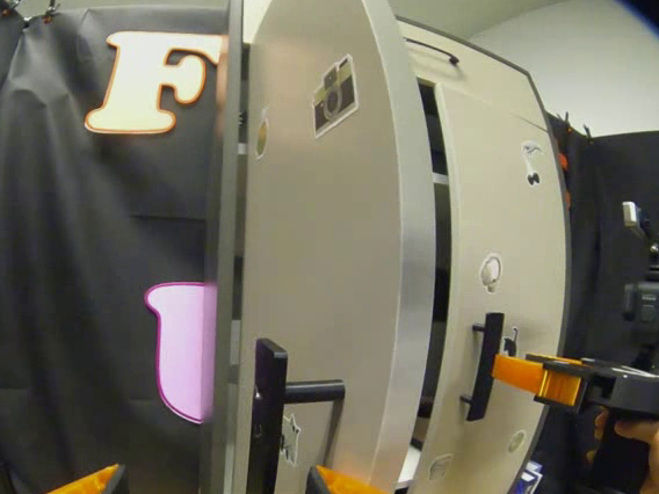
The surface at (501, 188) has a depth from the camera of 461 mm.
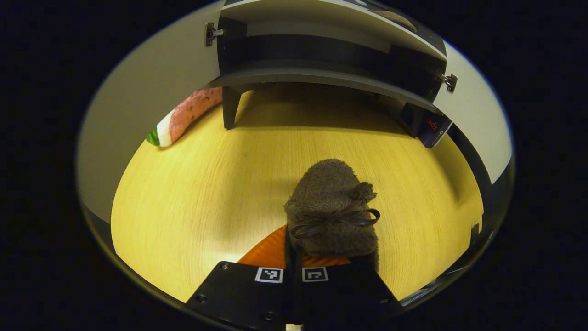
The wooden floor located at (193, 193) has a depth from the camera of 192 mm.
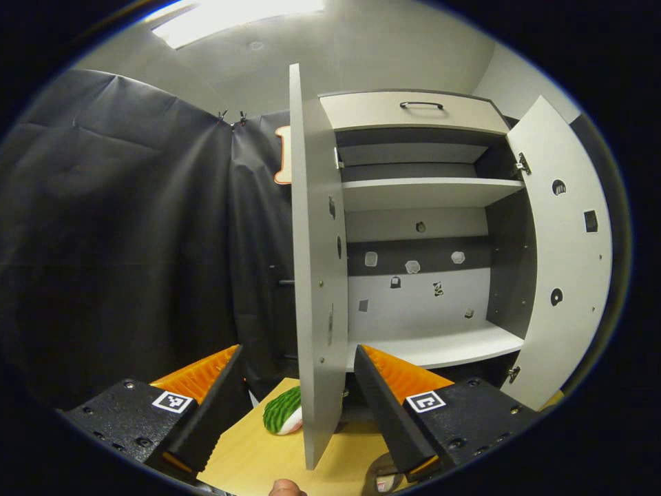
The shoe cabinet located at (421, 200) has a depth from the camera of 546 mm.
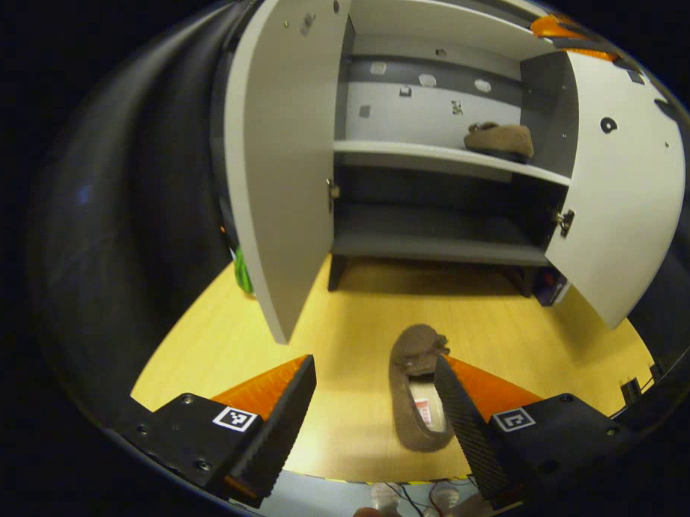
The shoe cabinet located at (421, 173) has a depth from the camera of 580 mm.
